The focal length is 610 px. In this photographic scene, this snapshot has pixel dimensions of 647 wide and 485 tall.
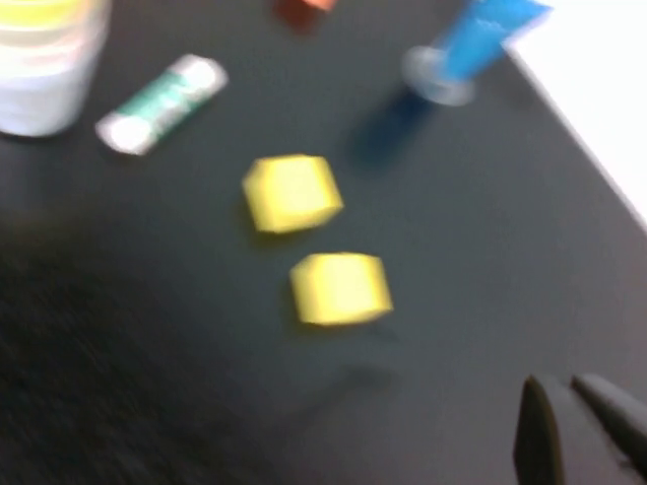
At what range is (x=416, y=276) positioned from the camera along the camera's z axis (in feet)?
1.47

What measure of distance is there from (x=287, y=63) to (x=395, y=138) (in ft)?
0.34

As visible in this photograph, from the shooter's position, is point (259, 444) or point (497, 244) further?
point (497, 244)

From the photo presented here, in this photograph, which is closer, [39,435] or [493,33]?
[39,435]

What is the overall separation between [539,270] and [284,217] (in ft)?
0.74

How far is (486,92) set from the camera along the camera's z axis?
1.804ft

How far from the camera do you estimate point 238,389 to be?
14.39 inches

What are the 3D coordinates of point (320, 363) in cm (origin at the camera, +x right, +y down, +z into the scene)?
(-0.2, 7.8, 39.2)

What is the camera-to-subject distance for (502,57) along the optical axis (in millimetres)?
572

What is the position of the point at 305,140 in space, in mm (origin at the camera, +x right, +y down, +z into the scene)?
(-14, -76, 455)

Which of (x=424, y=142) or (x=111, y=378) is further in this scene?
(x=424, y=142)

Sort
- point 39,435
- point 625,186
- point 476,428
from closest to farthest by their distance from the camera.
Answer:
1. point 39,435
2. point 476,428
3. point 625,186

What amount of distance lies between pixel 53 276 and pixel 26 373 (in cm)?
5.7

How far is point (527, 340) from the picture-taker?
1.540 feet

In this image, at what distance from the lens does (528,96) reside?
0.57m

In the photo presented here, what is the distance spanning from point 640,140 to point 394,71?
255 mm

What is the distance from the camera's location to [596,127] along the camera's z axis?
593mm

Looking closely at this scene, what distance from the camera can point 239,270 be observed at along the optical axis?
0.40 meters

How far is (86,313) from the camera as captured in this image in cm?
35.0

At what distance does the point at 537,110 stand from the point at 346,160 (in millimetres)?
216

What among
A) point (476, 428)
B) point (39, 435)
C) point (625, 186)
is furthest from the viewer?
point (625, 186)

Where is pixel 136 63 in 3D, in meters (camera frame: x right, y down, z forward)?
(-0.127, -0.122, 0.419)

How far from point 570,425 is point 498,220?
1.393ft
